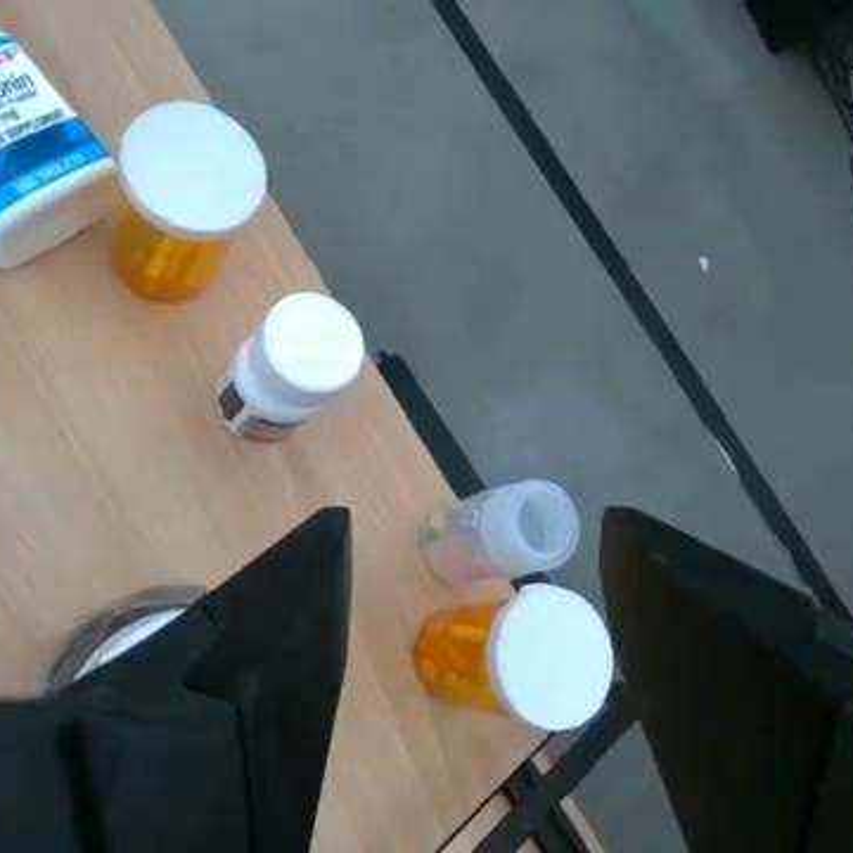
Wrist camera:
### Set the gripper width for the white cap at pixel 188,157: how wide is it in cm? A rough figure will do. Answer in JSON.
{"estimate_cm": 4}

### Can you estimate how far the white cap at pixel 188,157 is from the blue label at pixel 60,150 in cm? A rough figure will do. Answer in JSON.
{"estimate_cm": 5}

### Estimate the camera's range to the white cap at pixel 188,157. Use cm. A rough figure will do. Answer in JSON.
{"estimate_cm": 24}

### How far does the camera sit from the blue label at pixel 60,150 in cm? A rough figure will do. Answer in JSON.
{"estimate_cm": 26}

